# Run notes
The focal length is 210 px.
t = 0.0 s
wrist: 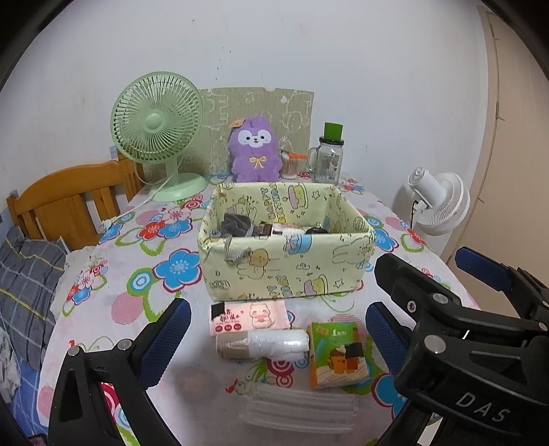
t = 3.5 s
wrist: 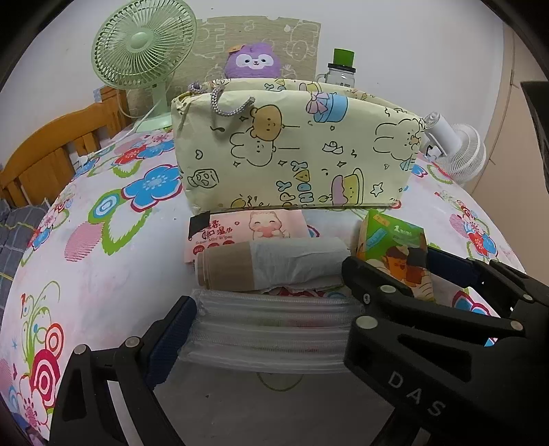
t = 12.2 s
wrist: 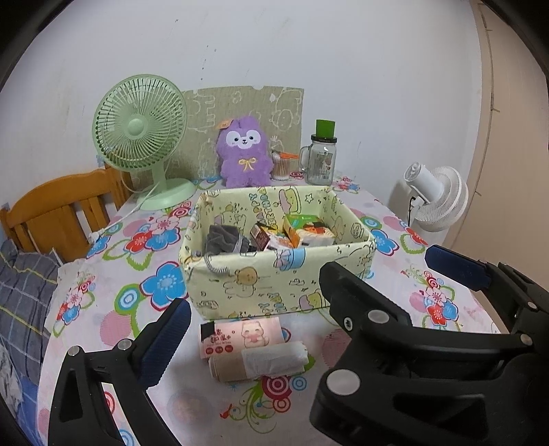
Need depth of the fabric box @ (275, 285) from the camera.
~8 in
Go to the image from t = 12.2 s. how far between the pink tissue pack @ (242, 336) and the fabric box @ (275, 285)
~3 in
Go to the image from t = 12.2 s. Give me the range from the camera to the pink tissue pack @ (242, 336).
~8 in
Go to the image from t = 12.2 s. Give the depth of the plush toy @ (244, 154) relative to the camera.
~19 in
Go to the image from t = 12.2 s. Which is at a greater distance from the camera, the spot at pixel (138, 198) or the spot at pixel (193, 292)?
The spot at pixel (138, 198)
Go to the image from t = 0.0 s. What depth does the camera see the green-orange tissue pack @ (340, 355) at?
~7 in
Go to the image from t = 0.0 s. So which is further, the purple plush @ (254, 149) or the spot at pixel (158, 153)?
The purple plush @ (254, 149)
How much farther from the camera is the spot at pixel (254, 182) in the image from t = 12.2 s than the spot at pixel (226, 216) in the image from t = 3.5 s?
14 in
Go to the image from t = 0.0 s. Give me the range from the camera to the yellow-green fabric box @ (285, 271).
~9 in
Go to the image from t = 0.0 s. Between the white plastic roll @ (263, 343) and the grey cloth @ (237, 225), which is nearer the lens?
The white plastic roll
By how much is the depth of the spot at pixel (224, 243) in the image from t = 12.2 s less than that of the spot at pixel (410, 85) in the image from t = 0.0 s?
12 in
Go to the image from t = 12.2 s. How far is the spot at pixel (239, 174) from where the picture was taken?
~20 in
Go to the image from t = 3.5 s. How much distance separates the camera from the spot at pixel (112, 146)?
~12 in
